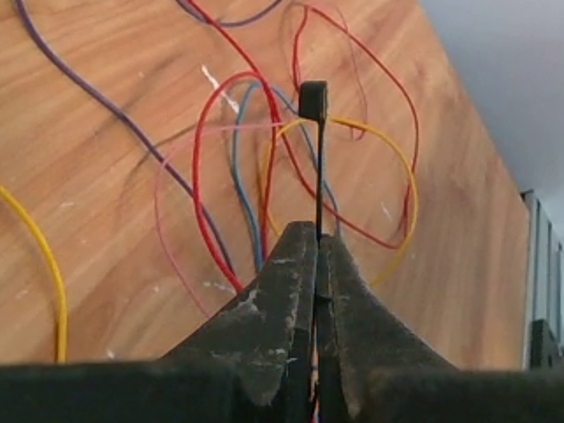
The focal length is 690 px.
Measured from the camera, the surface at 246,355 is 8.3 cm away.
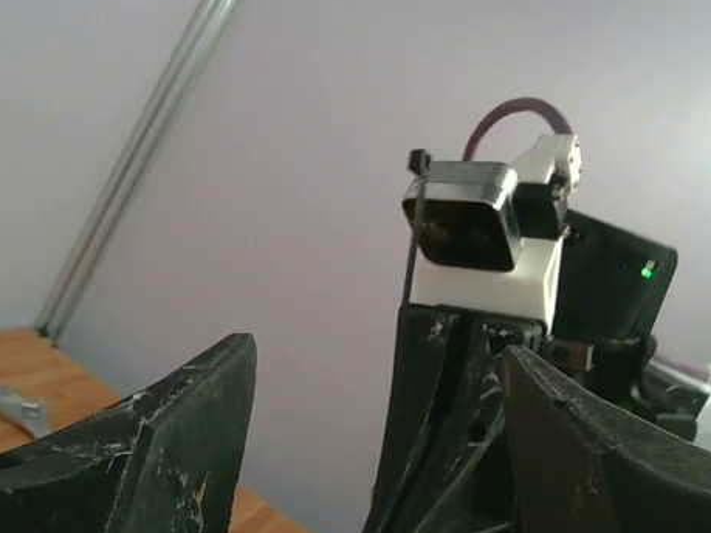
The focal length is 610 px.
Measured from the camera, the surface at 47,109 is 76.4 cm away.
